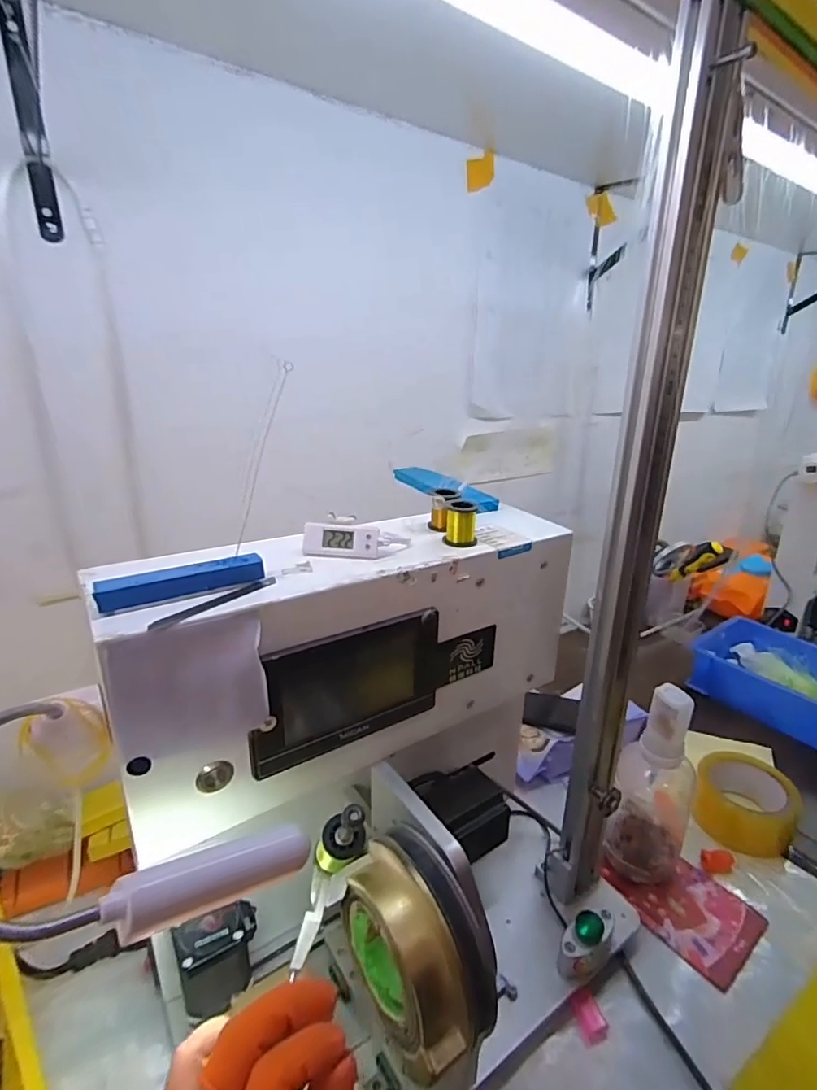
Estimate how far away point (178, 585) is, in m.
0.304
